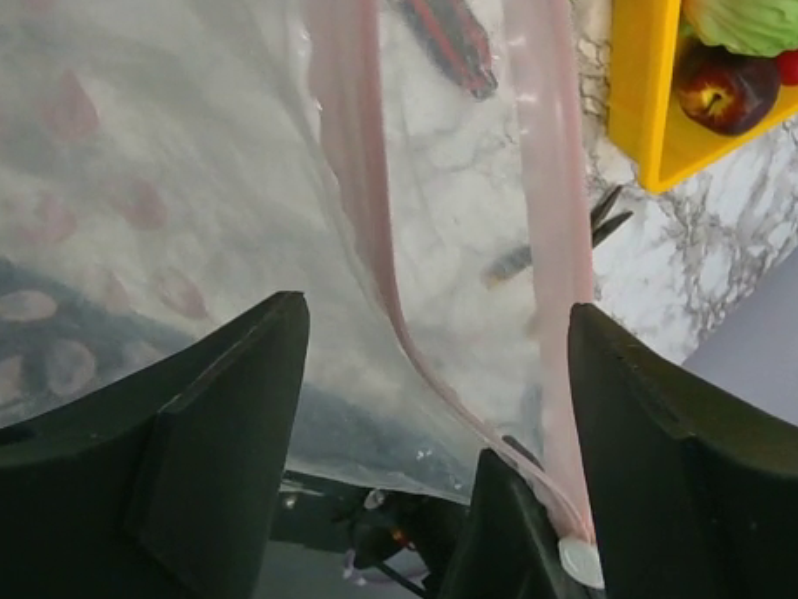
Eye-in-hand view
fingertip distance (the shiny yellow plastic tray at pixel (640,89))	36 cm.
